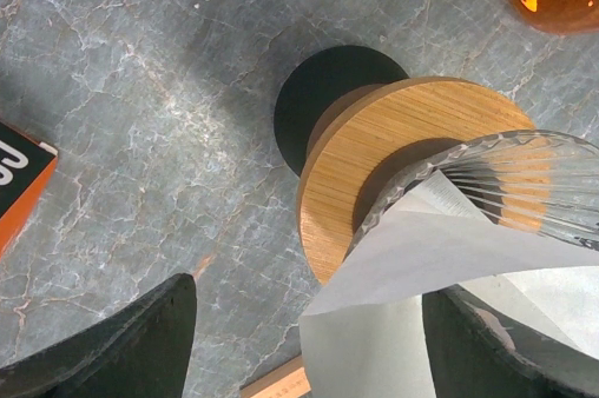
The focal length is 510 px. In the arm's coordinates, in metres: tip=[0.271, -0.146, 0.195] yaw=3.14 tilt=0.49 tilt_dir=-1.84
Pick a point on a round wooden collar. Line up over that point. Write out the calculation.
Round wooden collar: at (421, 110)
Going straight down, the gripper lands at: (290, 220)
Offset right in the picture ≈ 0.046 m
Offset up in the picture ≈ 0.041 m
Picture right, in the arm's axes = (cos(yaw), sin(yaw)) = (cos(3.14), sin(3.14)) = (-1.000, 0.002)
Picture up, in the arm's axes = (-sin(yaw), cos(yaw)) = (-0.002, -1.000)
Move = offset right · picture right + offset up · picture up = 0.046 · (-1.000, 0.002) + 0.041 · (-0.002, -1.000) = (-0.046, -0.041) m
Goal = tip + move = (0.271, -0.146) + (-0.046, -0.041) = (0.225, -0.187) m
Distance to move = √((-0.046)² + (-0.041)²) = 0.062 m
Lined up already (within 0.02 m)? 0.062 ≥ 0.02, so no
